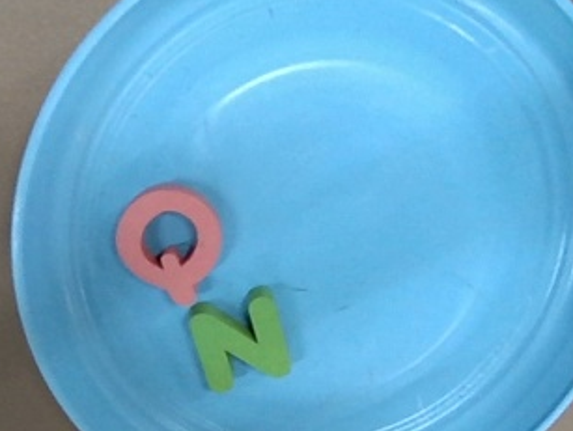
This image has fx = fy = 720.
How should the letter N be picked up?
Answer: Grip it gently by its sides.
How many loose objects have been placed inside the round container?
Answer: There are two loose objects inside the container.
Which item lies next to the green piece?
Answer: The pink letter Q lies next to the green piece.
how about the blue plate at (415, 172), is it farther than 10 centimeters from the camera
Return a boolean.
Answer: true
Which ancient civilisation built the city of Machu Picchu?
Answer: The Inca civilisation.
